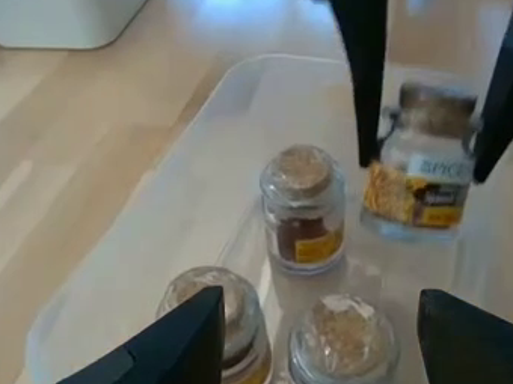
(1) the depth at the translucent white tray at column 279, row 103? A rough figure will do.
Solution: 366 mm.
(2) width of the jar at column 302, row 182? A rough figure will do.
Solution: 37 mm.
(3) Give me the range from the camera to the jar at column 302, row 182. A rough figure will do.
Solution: 218 mm.
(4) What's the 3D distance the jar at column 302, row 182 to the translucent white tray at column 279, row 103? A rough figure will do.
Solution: 165 mm.
